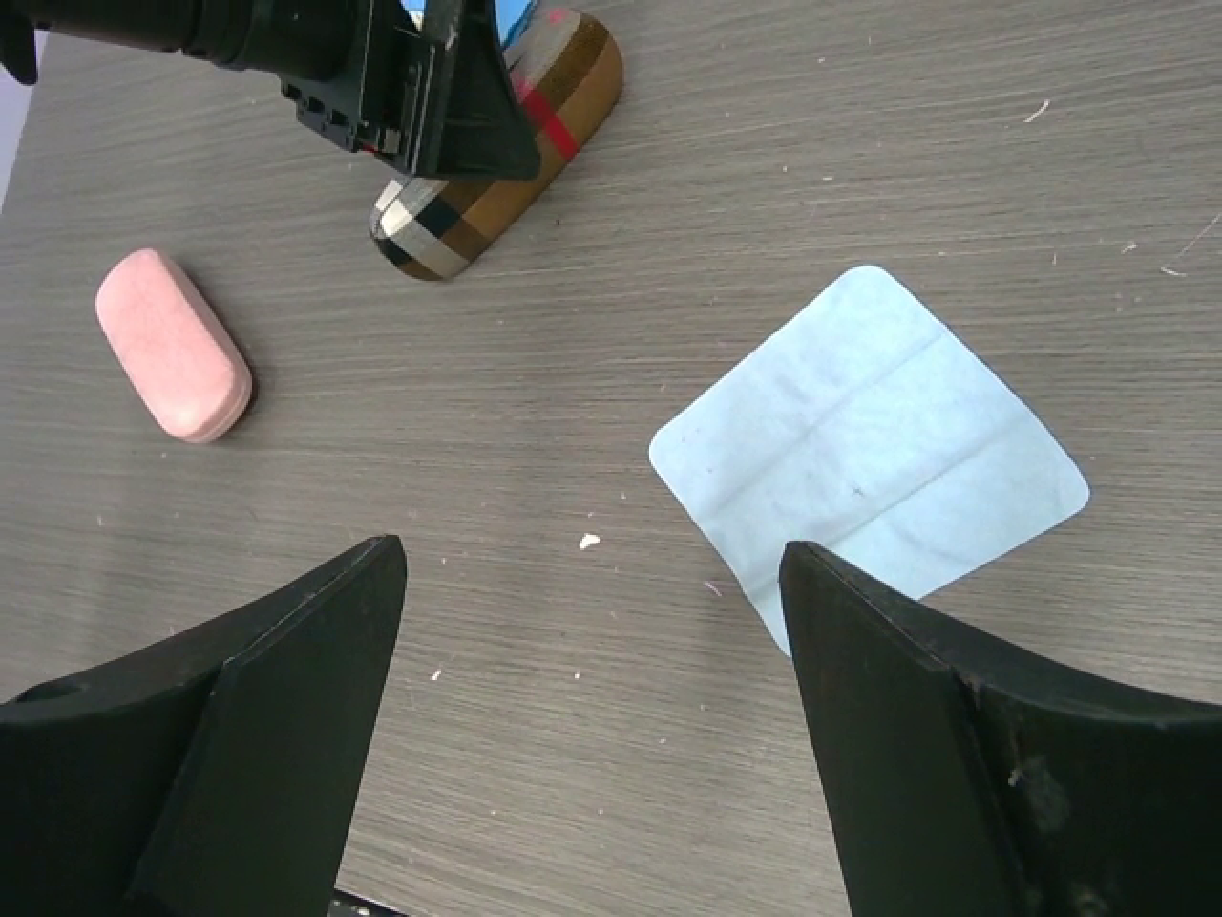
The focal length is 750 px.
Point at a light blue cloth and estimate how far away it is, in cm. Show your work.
Pixel: (863, 438)
Endpoints: (724, 558), (989, 373)
Apparent span = √((989 − 724)² + (558 − 373)²) = 323 px
Actual span ≈ 13.4 cm
Depth = focal length × actual span / apparent span = 750 × 13.4 / 323 = 31.1 cm
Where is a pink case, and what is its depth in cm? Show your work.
Pixel: (184, 363)
Endpoints: (128, 376), (216, 318)
Apparent span = √((216 − 128)² + (376 − 318)²) = 105 px
Actual span ≈ 6.4 cm
Depth = focal length × actual span / apparent span = 750 × 6.4 / 105 = 45.7 cm
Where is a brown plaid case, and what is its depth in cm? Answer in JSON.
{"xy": [430, 228], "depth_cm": 37.8}
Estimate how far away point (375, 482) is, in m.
0.420
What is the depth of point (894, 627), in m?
0.097
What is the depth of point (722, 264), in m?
0.362
